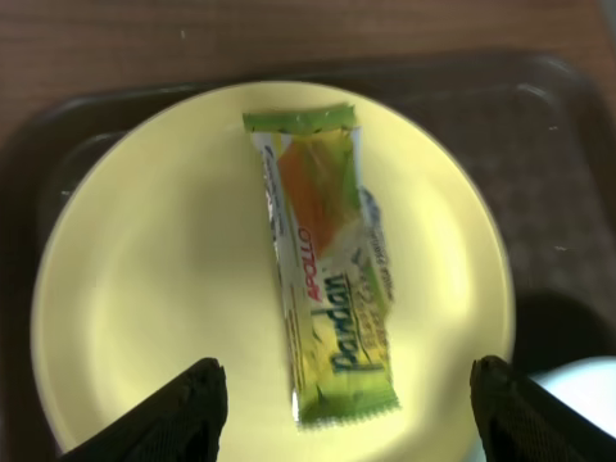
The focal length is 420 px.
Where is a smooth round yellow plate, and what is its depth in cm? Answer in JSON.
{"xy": [158, 295], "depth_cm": 17.2}
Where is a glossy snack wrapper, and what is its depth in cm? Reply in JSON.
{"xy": [324, 212], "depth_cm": 18.0}
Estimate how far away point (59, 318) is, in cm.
15.1
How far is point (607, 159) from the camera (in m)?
0.227
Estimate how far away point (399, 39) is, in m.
0.227
